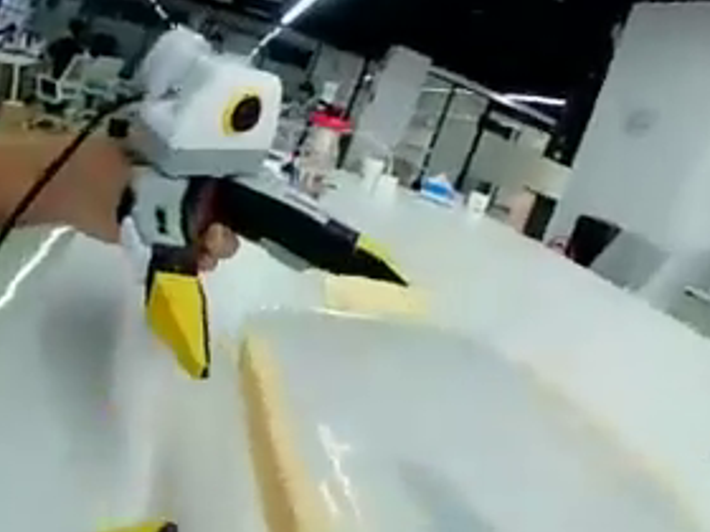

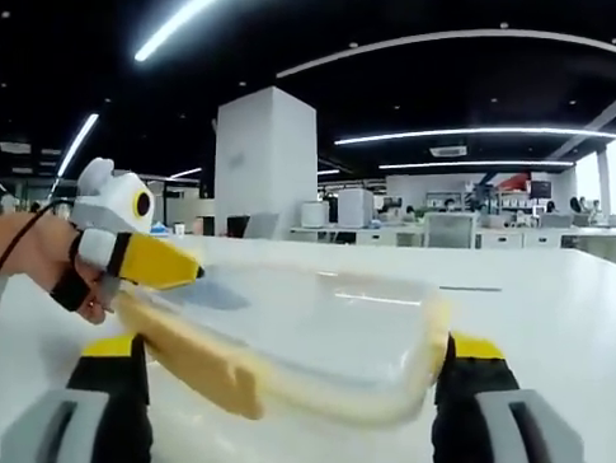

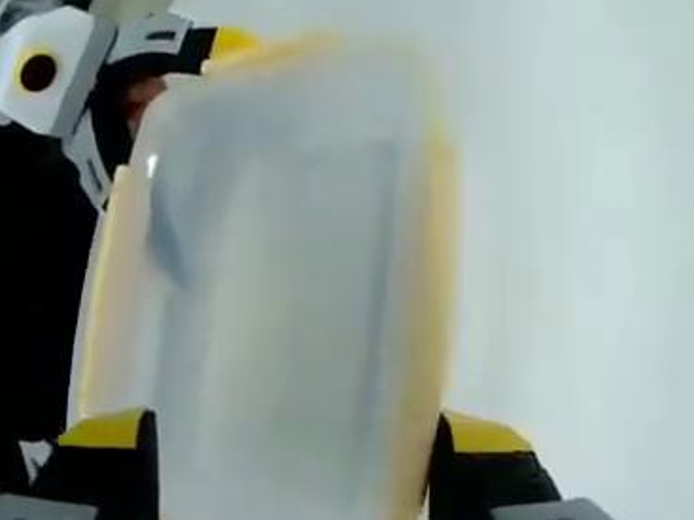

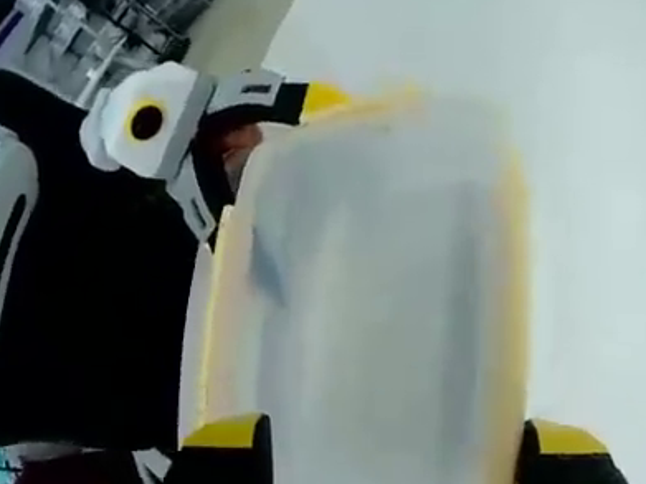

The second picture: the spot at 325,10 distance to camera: 185.7 centimeters.
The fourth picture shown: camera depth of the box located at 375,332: 19.6 centimeters.
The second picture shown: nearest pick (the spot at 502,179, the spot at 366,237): The spot at 366,237.
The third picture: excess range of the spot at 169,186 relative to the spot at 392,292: 7.0 centimeters.
